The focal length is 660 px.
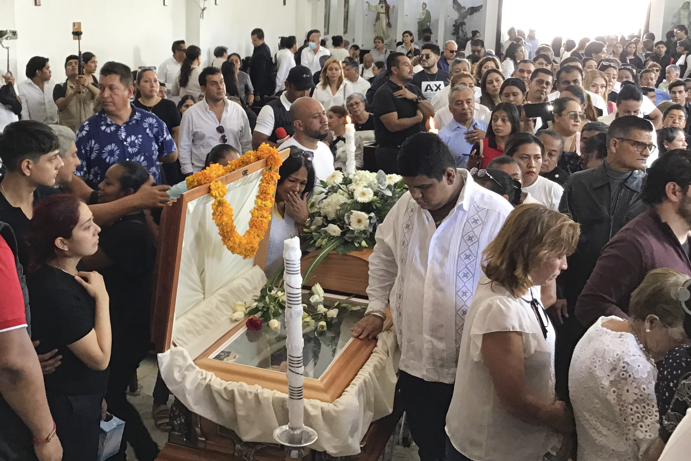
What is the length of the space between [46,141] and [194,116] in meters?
2.60

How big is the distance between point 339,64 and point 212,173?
504 centimetres

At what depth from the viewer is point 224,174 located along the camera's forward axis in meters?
2.52

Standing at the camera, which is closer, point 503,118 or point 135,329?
point 135,329

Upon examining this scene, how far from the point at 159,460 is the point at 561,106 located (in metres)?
3.41

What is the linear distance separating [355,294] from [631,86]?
3053 millimetres

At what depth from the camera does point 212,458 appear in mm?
2381

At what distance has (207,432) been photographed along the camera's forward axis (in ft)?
7.84

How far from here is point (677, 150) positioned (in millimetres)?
2549

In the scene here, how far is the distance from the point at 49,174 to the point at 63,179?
0.55 m

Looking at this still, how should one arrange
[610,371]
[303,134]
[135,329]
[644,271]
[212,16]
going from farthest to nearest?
[212,16] > [303,134] > [135,329] > [644,271] > [610,371]

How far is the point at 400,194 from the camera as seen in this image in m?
3.23

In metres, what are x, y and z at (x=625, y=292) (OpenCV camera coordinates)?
(1.03, 0.23, 2.44)

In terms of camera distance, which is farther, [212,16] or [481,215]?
[212,16]

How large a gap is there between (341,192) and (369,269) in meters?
0.60

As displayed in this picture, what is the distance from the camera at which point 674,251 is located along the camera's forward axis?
2461mm

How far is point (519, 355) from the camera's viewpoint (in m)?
1.91

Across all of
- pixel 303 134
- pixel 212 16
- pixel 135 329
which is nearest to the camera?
pixel 135 329

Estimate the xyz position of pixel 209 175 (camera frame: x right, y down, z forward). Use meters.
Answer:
(-0.49, -0.20, 2.41)

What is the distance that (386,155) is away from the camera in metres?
5.58

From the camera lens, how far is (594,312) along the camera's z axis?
8.10ft

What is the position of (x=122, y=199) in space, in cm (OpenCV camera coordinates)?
(-95, -13, 281)

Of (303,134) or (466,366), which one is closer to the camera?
(466,366)
